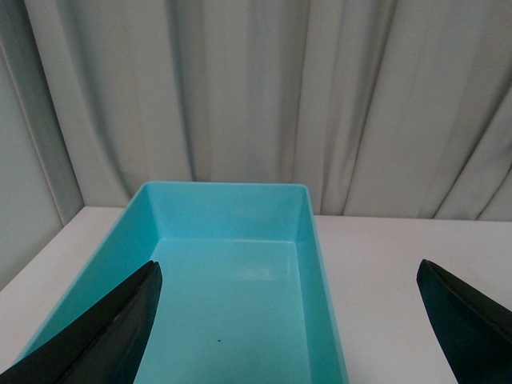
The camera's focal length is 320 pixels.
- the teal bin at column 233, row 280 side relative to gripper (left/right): left
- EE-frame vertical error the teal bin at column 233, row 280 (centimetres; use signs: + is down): +25.1
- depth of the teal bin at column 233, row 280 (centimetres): 44.0
